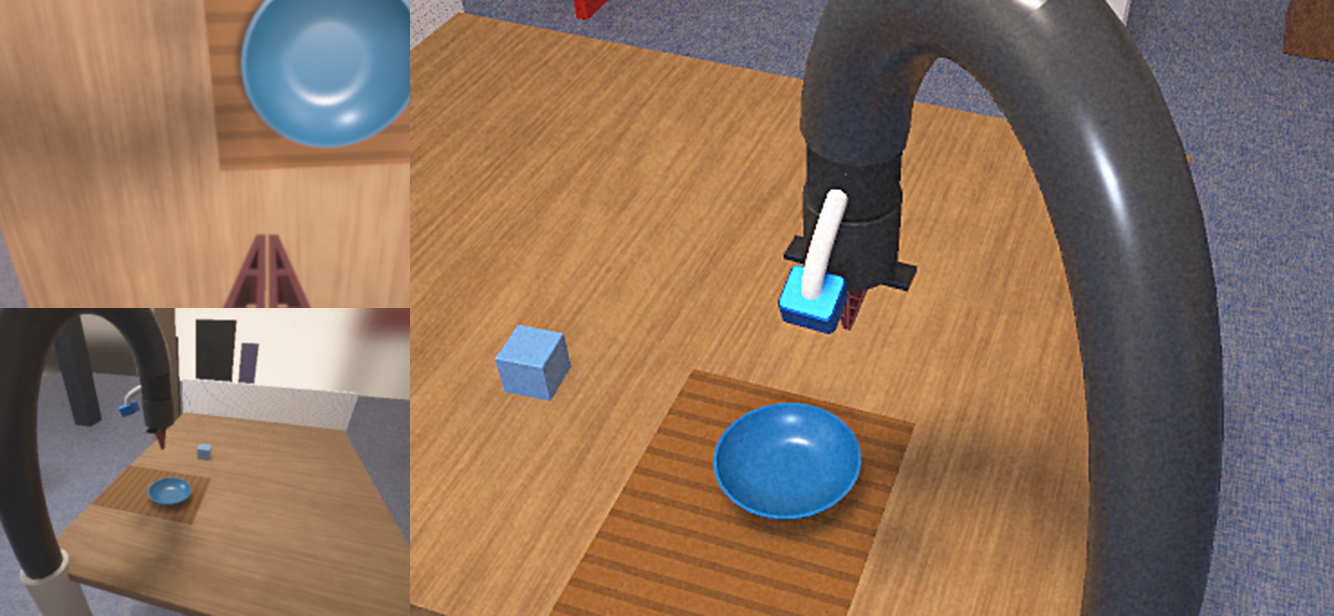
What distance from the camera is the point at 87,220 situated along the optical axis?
36.9 cm

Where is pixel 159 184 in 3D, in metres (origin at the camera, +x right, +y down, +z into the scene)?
(-0.039, 0.026, 0.339)

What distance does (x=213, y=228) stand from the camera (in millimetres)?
355

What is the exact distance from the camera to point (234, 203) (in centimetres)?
33.8

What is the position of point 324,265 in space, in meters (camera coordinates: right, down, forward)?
(0.121, 0.112, 0.359)

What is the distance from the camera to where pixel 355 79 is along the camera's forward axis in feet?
0.863

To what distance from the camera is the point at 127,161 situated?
0.333m

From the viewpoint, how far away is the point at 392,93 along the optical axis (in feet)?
0.818

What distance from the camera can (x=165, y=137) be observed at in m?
0.317

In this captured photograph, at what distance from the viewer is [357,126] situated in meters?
0.264

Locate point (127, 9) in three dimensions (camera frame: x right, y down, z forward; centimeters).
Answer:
(-5.7, -10.8, 27.1)

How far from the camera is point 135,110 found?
30.9 centimetres
